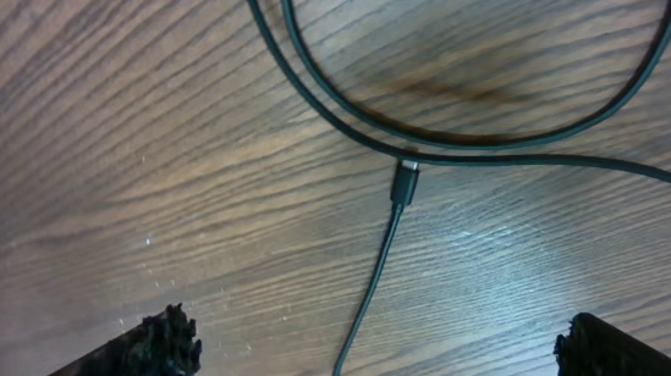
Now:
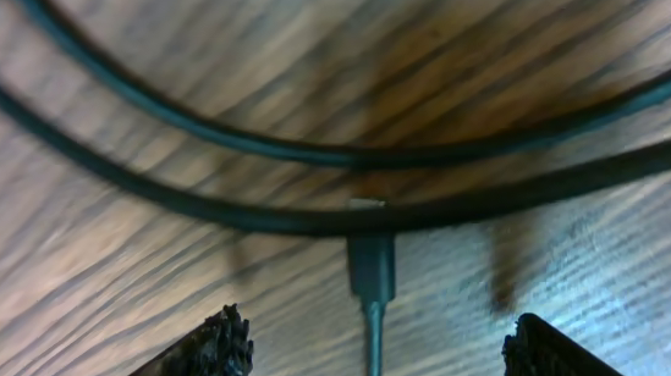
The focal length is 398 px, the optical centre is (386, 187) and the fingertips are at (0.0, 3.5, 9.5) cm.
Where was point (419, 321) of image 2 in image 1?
[416, 222]
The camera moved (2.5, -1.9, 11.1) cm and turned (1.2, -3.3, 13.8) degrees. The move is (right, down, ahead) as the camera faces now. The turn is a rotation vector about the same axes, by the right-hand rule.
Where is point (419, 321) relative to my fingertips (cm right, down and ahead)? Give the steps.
In image 1: (416, 222)
Lens distortion: small
Corrected for the turn = (416, 222) rotated by (-1.2, 3.3, -13.8) degrees = (448, 220)
Disparity in y = 220 - 321 = -101 px
Pixels from centre = 220 - 187 = 33 px
Depth = (focal length * move down - pixels from centre * move ahead) / disparity = (398 * (-1.9) - 33 * 11.1) / (-101) = (-756.2 - 366.3) / (-101) = -1122.5 / (-101) = 11.1 cm
Right of the camera = (x - centre x) * depth / focal length = (419 - 386) * 11.1 / 398 = 0.9 cm
Down from the camera = (y - centre y) * depth / focal length = (321 - 187) * 11.1 / 398 = 3.7 cm
From the fingertips = (right, down, depth) - fingertips = (0.9, 3.7, 11.1) - (0.0, 3.5, 9.5) = (0.9, 0.2, 1.6) cm
Between the fingers? maybe
